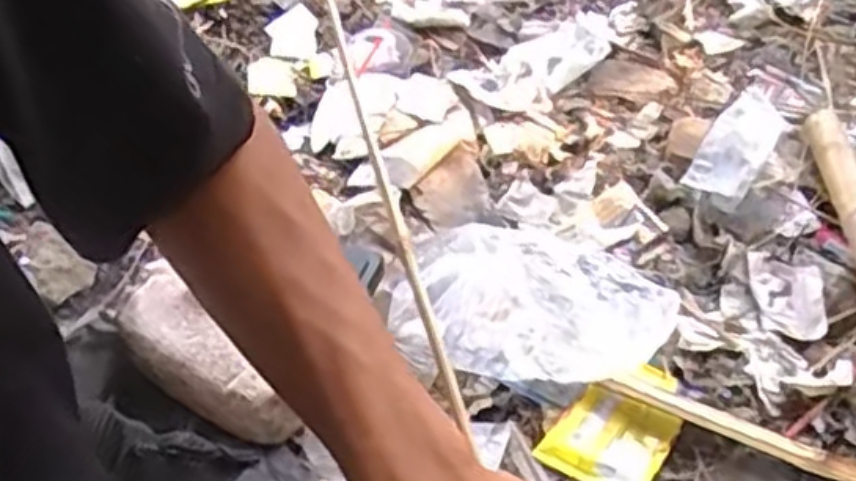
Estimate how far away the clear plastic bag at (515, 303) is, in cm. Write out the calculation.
Edges: (391, 291), (677, 323)
True size ~ 29.3 cm
Size in pixels = sqrt((677 - 391)**2 + (323 - 291)**2) = 288 px
Focal length ~ 950 px
Depth = focal length * true size / size in pixels = 950 * 29.3 / 288 = 96.6 cm
